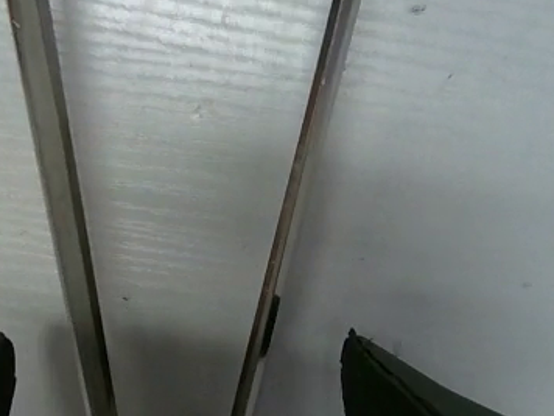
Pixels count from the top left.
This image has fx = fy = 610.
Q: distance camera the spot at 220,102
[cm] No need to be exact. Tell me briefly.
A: The distance from the camera to the spot at 220,102 is 15 centimetres.
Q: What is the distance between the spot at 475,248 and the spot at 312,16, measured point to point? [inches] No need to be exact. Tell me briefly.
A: A string stretched from the spot at 475,248 to the spot at 312,16 would measure 3 inches.
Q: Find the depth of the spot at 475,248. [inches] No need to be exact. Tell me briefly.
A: The z-distance from the camera to the spot at 475,248 is 6 inches.
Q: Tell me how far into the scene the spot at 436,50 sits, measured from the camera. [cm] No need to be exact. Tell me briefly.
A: Looking through the camera, the spot at 436,50 is about 15 centimetres away.
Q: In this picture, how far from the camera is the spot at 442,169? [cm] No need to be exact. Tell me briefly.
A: The depth of the spot at 442,169 is 16 centimetres.
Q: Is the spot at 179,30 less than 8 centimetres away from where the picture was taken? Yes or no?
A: no
